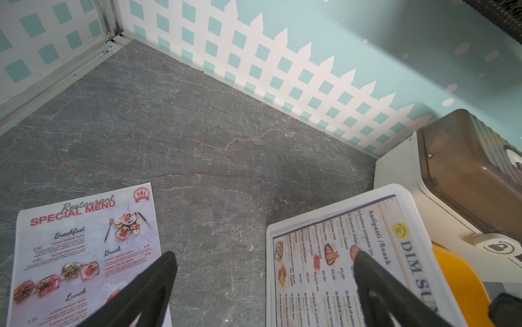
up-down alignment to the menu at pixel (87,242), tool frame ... down: 10.7 centimeters
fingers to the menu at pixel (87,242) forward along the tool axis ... 10.1 centimeters
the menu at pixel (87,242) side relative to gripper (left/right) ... left
